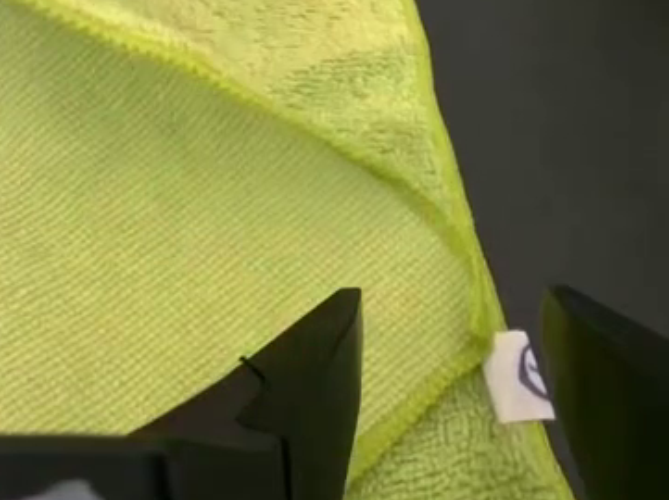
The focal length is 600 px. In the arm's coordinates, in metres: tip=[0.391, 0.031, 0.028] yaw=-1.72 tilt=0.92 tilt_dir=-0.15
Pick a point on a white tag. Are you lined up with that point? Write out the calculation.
White tag: at (514, 380)
Spot straight below the gripper: (440, 365)
Gap right in the picture: about 0.017 m
Gap up in the picture: about -0.004 m
Picture right, in the arm's axes = (cos(yaw), sin(yaw)) = (cos(-1.72), sin(-1.72)) = (-0.149, -0.989)
Picture up, in the arm's axes = (-sin(yaw), cos(yaw)) = (0.989, -0.149)
Move = gap right * picture right + gap up * picture up = 0.017 * (-0.149, -0.989) + (-0.004) * (0.989, -0.149) = (-0.006, -0.016) m
Goal = tip + move = (0.391, 0.031) + (-0.006, -0.016) = (0.385, 0.015) m
Distance to move = sqrt((-0.006)^2 + (-0.016)^2) = 0.017 m
Lined up (within 0.02 m)? 0.017 < 0.02, so yes
